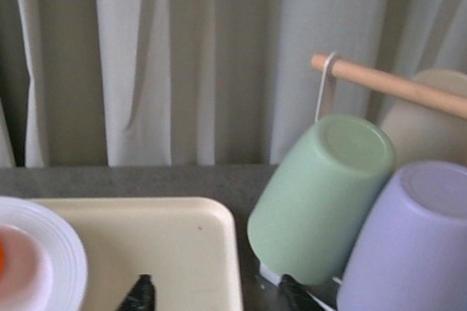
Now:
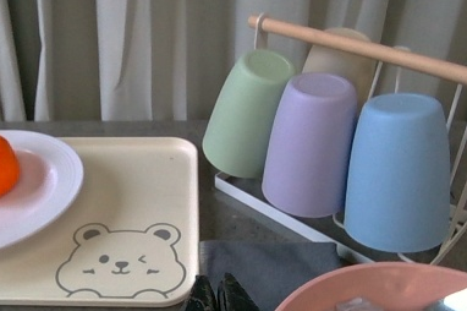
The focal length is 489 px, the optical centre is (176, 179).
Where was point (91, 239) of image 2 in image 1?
out of view
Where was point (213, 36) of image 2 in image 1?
[249, 62]
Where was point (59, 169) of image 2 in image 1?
[55, 257]
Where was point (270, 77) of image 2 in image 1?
[360, 166]
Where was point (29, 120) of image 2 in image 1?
[20, 166]
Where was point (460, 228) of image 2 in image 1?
out of view
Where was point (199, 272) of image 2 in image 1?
out of view
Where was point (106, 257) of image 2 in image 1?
out of view
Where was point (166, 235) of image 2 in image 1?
out of view
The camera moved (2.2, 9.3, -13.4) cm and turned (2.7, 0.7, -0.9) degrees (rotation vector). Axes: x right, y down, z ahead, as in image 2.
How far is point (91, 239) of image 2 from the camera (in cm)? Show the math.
Match in image 1: out of view, so can't triangulate
Estimated depth ≈ 47.5 cm
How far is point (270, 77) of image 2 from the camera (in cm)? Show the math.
Match in image 1: (360, 166)
Lens distortion: small
Without the rotation = (360, 166) rotated by (-2.7, -0.7, 0.9) degrees = (353, 192)
Parallax in y = 192 − 77 = 115 px
Pixels from centre = 192 − 179 = 13 px
Depth = (focal length × move down − pixels from centre × move ahead) ÷ parallax = (489 × 9.3 − 13 × (-13.4)) ÷ 115 = (4547.7 − (-174.2)) ÷ 115 = 4721.9 ÷ 115 = 41.1 cm
